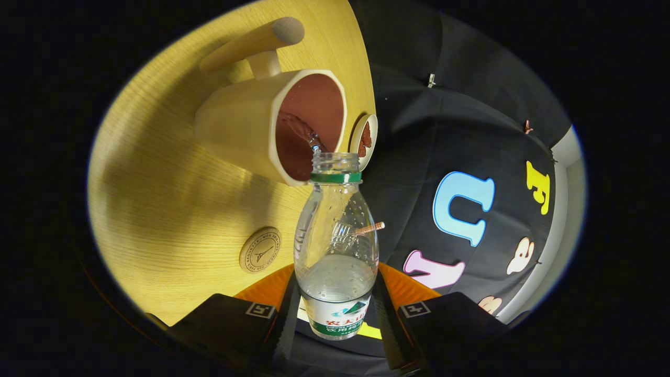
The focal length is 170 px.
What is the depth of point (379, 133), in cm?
71.8
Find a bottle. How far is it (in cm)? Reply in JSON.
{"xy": [336, 246], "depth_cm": 9.4}
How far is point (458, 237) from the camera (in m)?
0.532
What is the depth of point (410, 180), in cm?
62.9
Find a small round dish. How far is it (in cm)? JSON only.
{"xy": [368, 118], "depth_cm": 48.8}
